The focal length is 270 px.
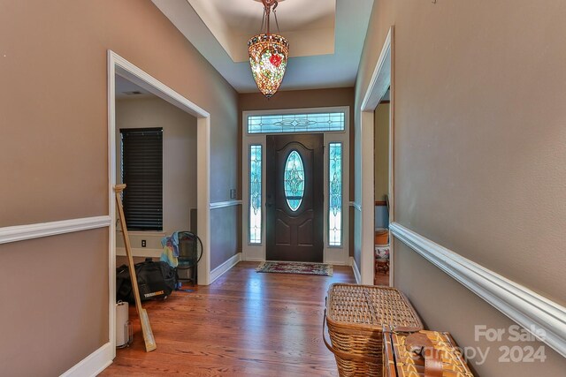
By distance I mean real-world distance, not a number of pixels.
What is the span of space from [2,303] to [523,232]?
2.04 metres

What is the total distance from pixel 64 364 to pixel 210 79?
318 centimetres

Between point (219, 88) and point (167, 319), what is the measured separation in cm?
296

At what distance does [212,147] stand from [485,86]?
3.22 m

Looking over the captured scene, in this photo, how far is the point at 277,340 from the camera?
7.04 feet

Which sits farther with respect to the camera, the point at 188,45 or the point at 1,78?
the point at 188,45

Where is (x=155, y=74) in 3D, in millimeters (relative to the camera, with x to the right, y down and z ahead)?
(-1148, -1025, 2396)

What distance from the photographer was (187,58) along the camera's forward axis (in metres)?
2.93

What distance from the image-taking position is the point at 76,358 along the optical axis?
163cm

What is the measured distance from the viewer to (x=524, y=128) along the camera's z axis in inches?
23.1

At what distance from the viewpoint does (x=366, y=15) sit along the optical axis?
97.2 inches

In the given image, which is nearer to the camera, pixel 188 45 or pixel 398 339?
pixel 398 339

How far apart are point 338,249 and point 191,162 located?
2.78 m

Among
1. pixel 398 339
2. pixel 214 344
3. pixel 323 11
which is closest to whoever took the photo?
pixel 398 339

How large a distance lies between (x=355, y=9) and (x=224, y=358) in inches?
120

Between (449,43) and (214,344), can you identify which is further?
(214,344)

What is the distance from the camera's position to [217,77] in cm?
371

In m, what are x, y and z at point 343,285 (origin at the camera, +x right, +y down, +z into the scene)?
(0.34, 0.55, 1.50)

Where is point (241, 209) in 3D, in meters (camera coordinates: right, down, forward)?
(-0.71, 0.37, 4.59)

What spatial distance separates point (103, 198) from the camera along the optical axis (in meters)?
1.86

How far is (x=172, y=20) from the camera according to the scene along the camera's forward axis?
260cm

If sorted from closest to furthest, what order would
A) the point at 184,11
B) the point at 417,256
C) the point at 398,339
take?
1. the point at 398,339
2. the point at 417,256
3. the point at 184,11

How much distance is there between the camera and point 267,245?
4547mm
